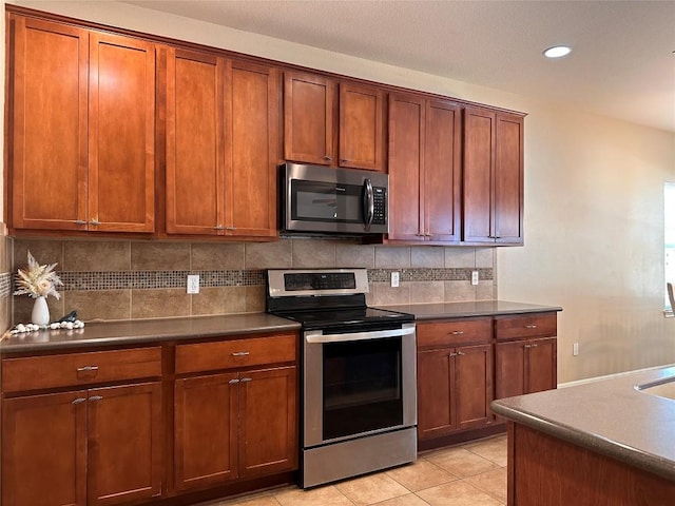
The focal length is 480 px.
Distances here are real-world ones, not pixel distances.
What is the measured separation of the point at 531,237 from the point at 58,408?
3.85 meters

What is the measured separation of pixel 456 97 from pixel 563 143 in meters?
1.37

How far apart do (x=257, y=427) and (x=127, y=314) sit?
3.28 ft

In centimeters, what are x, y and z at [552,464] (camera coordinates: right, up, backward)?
(51, -50, -115)

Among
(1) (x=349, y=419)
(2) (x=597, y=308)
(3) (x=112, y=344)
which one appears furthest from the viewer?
(2) (x=597, y=308)

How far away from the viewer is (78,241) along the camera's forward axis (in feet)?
8.75

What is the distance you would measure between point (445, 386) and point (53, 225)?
248 cm

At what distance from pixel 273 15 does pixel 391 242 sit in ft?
5.30

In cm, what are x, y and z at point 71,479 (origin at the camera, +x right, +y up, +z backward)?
(-118, -100, -213)

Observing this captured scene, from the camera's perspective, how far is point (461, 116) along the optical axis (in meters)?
3.62

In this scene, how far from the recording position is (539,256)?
446 centimetres

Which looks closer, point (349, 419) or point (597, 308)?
point (349, 419)

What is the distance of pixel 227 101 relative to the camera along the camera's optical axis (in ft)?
8.99

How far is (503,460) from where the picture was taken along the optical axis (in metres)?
3.11

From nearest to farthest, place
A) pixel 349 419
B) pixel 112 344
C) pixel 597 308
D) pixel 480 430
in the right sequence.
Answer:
1. pixel 112 344
2. pixel 349 419
3. pixel 480 430
4. pixel 597 308

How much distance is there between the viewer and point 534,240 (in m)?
4.43

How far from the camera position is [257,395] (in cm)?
256

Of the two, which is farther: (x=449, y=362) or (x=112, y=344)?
(x=449, y=362)

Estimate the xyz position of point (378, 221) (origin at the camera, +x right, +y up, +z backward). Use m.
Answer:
(0.27, 0.20, -3.18)

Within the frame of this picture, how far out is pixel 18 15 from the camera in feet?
7.42

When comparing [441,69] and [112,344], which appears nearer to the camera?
[112,344]

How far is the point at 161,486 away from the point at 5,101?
1957 mm

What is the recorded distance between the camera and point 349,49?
11.2ft
